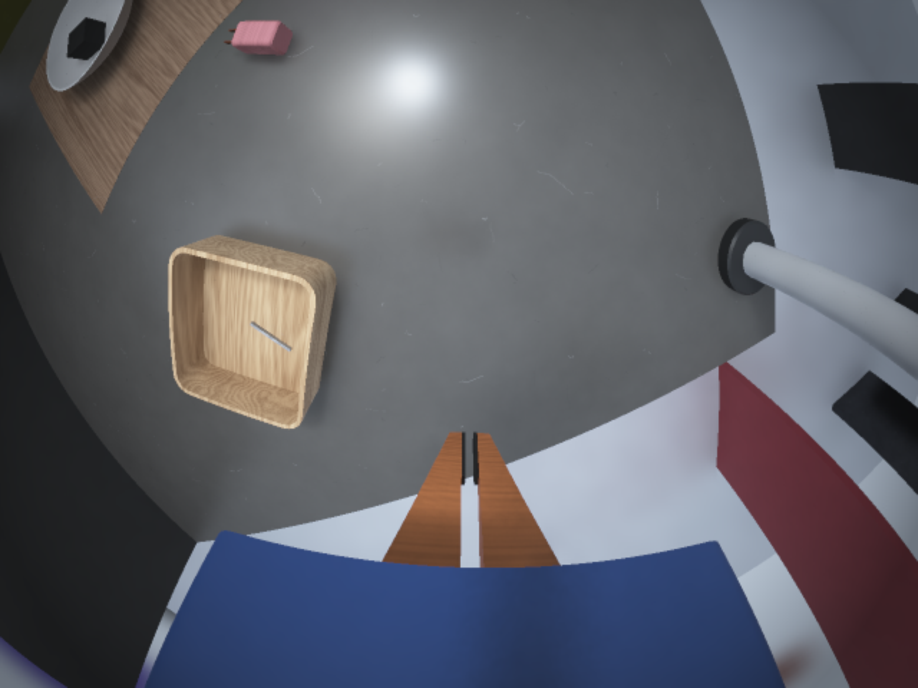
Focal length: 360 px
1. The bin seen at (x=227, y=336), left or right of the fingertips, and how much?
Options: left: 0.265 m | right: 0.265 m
left: 0.265 m
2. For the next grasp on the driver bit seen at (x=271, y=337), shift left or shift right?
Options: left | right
left
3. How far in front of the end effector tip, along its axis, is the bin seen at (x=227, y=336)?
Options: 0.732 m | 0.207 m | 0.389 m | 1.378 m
0.207 m
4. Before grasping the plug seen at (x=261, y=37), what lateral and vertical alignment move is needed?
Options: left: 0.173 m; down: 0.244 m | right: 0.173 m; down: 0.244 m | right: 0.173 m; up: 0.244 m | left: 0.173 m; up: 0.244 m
left: 0.173 m; up: 0.244 m
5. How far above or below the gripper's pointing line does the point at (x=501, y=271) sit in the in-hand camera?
up: 0.012 m
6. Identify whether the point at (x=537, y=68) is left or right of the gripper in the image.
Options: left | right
right
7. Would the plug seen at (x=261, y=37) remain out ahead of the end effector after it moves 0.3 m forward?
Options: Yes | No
No
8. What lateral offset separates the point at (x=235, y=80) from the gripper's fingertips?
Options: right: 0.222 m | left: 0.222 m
left: 0.222 m
